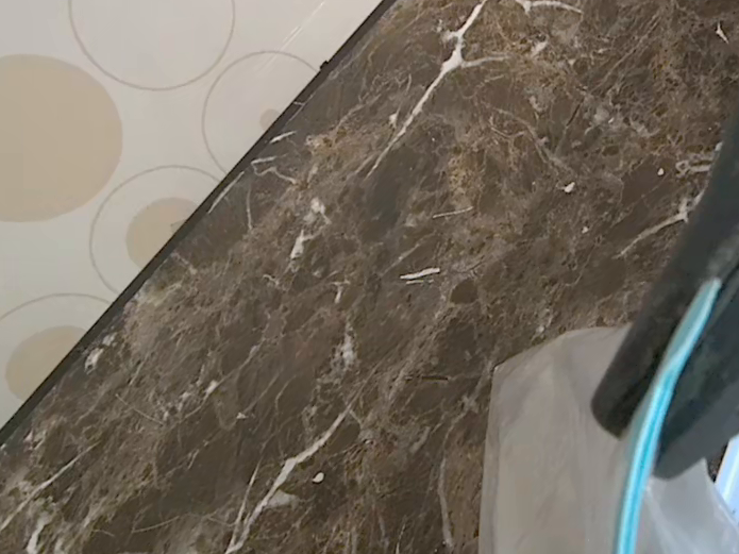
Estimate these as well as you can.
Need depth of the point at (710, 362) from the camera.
8.5 centimeters

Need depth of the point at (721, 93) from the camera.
38.4 centimeters

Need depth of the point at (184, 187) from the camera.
61.4 centimeters

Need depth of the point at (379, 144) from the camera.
51.8 centimeters

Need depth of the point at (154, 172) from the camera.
59.8 centimeters

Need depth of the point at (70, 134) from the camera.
55.6 centimeters

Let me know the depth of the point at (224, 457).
47.2 centimeters

